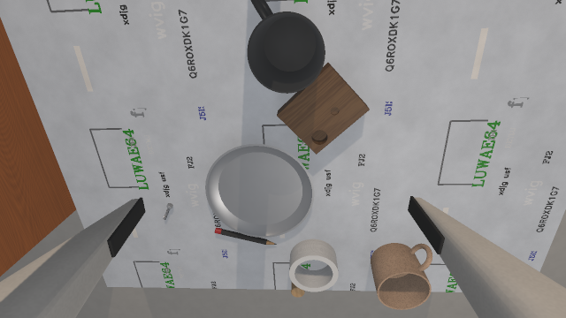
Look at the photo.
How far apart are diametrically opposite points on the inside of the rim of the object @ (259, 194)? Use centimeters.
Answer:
~19.7 centimeters
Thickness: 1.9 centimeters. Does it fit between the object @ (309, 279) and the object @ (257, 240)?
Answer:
Yes
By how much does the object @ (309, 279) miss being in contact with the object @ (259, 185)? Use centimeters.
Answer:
~4.5 centimeters
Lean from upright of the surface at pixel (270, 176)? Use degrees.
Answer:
~90°
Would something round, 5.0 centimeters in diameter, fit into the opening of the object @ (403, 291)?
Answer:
Yes
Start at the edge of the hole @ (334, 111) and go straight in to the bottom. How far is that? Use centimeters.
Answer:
~0.4 centimeters
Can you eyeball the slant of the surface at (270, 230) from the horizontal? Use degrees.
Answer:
~34°
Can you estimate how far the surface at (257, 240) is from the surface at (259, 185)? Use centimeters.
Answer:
~12.7 centimeters
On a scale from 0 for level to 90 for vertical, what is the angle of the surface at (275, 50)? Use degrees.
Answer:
~0°
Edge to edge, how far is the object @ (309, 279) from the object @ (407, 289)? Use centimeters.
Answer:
~7.0 centimeters
